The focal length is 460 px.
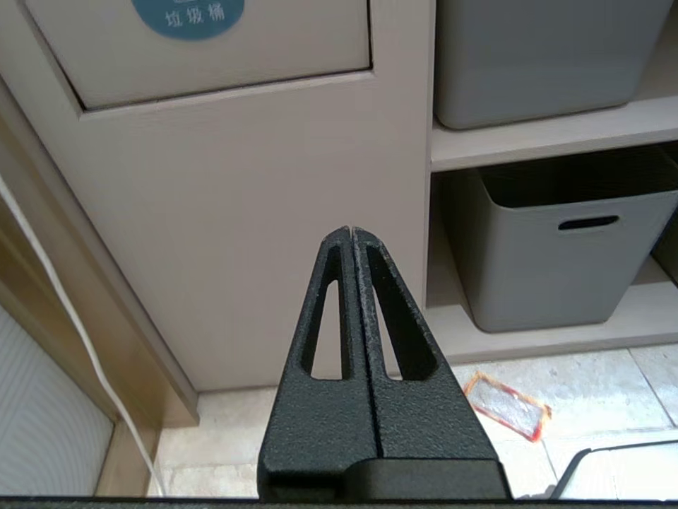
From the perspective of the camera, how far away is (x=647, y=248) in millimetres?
674

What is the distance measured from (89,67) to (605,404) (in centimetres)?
84.2

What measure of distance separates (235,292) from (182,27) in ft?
1.12

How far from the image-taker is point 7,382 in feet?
1.56

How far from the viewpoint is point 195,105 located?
1.447 ft

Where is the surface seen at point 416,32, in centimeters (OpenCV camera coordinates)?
(6.8, -19.8, 41.6)

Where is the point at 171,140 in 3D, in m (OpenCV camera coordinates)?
(-0.174, -0.118, 0.465)

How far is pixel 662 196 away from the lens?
1.984 ft

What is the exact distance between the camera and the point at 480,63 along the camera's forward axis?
499 millimetres

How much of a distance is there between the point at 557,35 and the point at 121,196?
497mm

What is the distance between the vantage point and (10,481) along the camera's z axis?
46.6 centimetres

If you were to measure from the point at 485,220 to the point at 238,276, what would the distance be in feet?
1.16

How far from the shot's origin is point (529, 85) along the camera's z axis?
1.719 ft

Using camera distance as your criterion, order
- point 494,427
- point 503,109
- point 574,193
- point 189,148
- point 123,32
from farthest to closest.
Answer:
point 574,193 → point 494,427 → point 503,109 → point 189,148 → point 123,32

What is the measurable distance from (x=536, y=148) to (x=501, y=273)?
0.720 feet

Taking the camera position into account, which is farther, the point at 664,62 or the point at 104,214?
the point at 664,62

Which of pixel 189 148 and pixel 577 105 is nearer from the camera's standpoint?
pixel 189 148

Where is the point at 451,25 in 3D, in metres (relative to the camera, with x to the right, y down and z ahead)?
(0.113, -0.232, 0.474)

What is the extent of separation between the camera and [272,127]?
0.47 meters

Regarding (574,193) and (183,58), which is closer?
(183,58)

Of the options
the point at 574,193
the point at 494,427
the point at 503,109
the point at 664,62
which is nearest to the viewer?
the point at 503,109

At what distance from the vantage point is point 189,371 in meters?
0.76

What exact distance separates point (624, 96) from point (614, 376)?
462 millimetres
